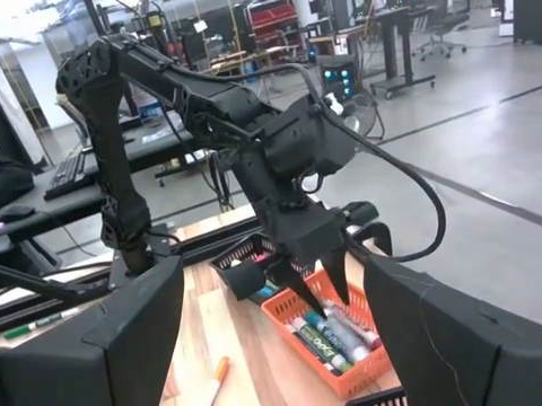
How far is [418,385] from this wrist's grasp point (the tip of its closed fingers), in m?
0.047

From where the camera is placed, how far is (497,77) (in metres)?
4.374

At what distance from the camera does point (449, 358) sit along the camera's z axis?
73 mm

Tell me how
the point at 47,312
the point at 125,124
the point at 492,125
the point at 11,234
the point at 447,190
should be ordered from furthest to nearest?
the point at 492,125, the point at 447,190, the point at 125,124, the point at 11,234, the point at 47,312

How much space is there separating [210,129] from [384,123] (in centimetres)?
382.2

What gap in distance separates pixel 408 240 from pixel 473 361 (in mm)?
2155

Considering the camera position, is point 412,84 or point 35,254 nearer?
point 35,254

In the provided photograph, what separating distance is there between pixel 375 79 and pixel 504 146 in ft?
7.122

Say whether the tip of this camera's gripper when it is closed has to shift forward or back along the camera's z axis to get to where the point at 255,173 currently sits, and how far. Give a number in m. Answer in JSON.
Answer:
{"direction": "forward", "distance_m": 0.277}

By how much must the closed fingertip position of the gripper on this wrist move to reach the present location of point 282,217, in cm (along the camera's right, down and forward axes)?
(1.1, -0.4, 27.5)

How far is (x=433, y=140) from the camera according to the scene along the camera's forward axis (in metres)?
3.251

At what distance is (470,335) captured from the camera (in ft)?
0.220

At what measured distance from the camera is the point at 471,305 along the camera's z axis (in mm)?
76

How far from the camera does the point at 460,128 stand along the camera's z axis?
336.4 centimetres

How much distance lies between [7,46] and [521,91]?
541.3cm

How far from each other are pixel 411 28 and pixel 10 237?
4811 millimetres

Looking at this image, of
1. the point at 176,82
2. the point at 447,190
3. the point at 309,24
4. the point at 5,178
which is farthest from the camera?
the point at 309,24

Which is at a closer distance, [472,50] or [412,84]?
[412,84]

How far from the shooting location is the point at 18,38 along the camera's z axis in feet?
12.542

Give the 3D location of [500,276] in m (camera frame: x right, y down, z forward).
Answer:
(1.017, 0.330, 1.714)

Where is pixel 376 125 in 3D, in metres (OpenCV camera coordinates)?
(1.012, -0.752, 3.658)

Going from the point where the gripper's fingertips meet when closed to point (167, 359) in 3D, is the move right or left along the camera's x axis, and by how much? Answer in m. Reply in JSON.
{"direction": "left", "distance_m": 0.026}

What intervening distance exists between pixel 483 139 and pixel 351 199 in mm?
1268

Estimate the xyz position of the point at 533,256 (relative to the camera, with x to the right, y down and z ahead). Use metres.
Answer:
(1.203, 0.248, 1.788)

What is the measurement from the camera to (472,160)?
2.756 m

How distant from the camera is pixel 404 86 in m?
4.705

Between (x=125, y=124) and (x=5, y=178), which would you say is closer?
(x=5, y=178)
